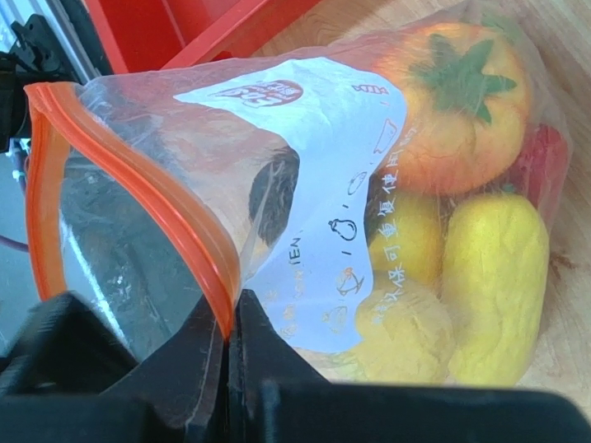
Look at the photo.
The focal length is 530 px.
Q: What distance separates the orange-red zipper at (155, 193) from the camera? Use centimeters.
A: 11.1 centimeters
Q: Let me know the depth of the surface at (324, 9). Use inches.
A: 15.1 inches
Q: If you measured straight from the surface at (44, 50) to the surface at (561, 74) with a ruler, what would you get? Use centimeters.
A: 45.1 centimeters
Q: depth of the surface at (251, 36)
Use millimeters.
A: 374 millimeters
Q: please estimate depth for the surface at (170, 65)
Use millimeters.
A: 352 millimeters
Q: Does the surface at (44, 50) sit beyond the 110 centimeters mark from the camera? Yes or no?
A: no
